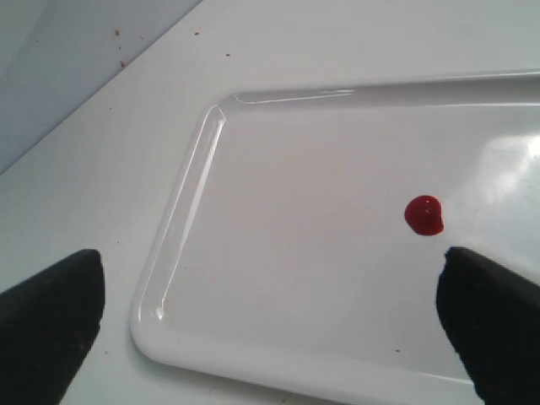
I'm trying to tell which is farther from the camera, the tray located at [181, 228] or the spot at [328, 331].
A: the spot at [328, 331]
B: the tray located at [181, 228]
B

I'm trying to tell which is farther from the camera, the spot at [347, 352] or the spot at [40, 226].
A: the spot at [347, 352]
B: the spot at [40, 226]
B

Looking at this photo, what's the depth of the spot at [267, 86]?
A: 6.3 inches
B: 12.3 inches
B

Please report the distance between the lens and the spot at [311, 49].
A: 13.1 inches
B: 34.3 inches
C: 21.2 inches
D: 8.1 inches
A

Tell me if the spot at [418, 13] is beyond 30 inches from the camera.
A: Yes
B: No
B

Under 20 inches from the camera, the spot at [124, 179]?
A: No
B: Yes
B

